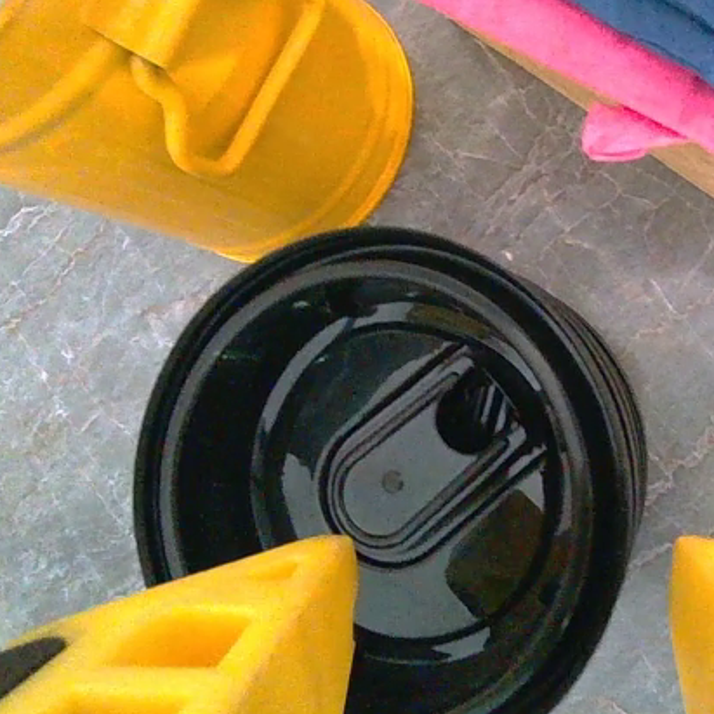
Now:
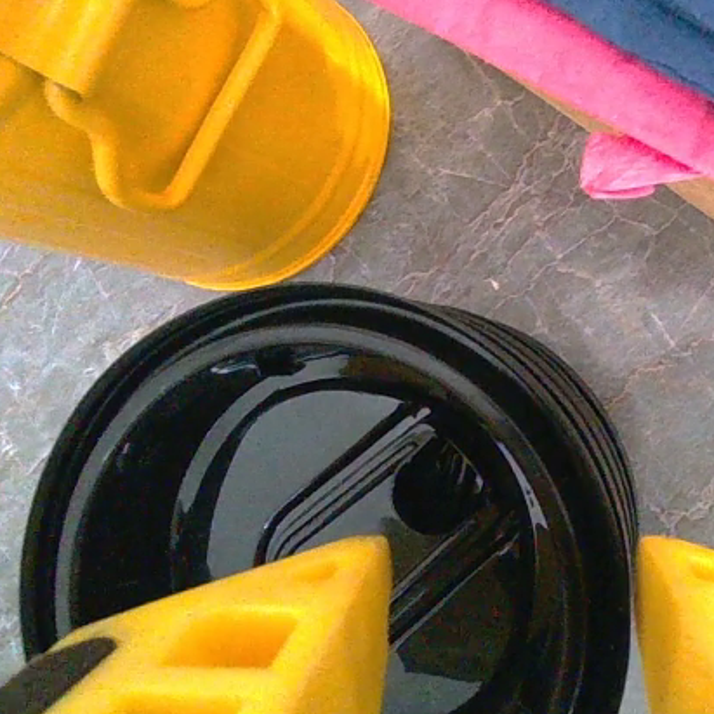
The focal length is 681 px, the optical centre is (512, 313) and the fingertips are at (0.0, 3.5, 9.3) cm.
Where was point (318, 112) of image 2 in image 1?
[352, 93]
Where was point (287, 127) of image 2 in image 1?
[325, 105]
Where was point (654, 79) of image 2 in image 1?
[646, 57]
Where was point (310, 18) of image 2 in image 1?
[346, 10]
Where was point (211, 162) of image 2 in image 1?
[262, 132]
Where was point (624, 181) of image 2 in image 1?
[620, 144]
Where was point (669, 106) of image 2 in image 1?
[659, 80]
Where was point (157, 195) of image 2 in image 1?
[214, 162]
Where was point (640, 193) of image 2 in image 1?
[634, 156]
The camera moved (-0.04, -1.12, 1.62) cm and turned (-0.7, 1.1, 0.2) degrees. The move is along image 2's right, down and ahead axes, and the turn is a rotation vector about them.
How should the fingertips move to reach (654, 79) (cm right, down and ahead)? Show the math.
In image 1: (646, 57)
Lens distortion: small
Without the rotation = (646, 57) rotated by (0.7, -1.1, -0.2) degrees = (632, 48)
Shift in y = 48 - 79 = -31 px
Pixels from centre = 48 - 313 = -265 px
Depth = (focal length · move down - pixels from centre · move ahead) / shift = (681 · (-1.12) - (-265) · 1.62) / (-31) = (-762.72 - (-429.3)) / (-31) = -333.42 / (-31) = 10.8 cm
Right of the camera = (x - centre x) · depth / focal length = (654 - 512) · 10.8 / 681 = 2.3 cm
Down from the camera = (y - centre y) · depth / focal length = (79 - 313) · 10.8 / 681 = -3.7 cm
From the fingertips = (right, down, depth) - fingertips = (2.3, -3.7, 10.8) - (0.0, 3.5, 9.3) = (2.3, -7.2, 1.5) cm
If I closed now, would that point be between the fingertips? no
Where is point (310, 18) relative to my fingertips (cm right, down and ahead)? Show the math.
In image 1: (346, 10)
Lens distortion: small
Without the rotation = (346, 10) rotated by (0.7, -1.1, -0.2) degrees = (330, -1)
Shift in x = 330 - 310 = 20 px
Pixels from centre = 330 - 512 = -182 px
Depth = (focal length · move right - pixels from centre · move ahead) / shift = (681 · (-0.04) - (-182) · 1.62) / 20 = (-27.24 - (-294.84)) / 20 = 267.6 / 20 = 13.4 cm
Right of the camera = (x - centre x) · depth / focal length = (310 - 512) · 13.4 / 681 = -4.0 cm
Down from the camera = (y - centre y) · depth / focal length = (18 - 313) · 13.4 / 681 = -5.8 cm
From the fingertips = (right, down, depth) - fingertips = (-4.0, -5.8, 13.4) - (0.0, 3.5, 9.3) = (-4.0, -9.3, 4.1) cm
If I closed now, would that point be between the fingertips? no
